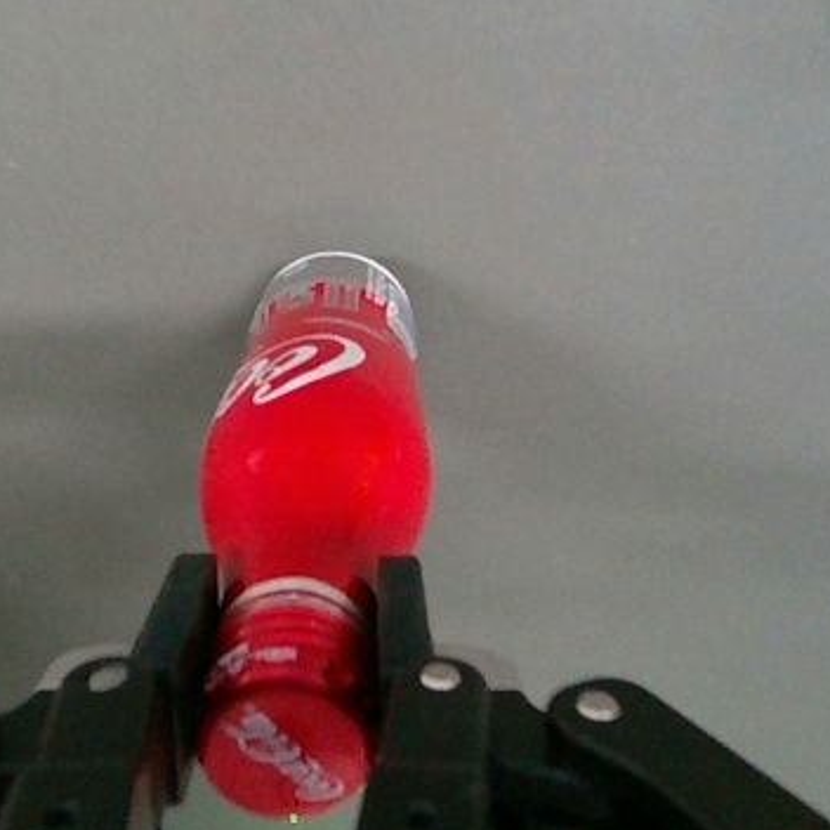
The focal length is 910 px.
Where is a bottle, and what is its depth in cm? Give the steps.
Pixel: (317, 449)
Edge pixels: (208, 533), (418, 535)
Size in pixels = √((418 - 208)² + (535 - 533)²) = 210 px
True size ≈ 4.0 cm
Distance = focal length · true size / size in pixels = 910 · 4.0 / 210 = 17.3 cm
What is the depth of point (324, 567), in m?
0.147
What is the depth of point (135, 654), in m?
0.118
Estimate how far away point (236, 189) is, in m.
0.314
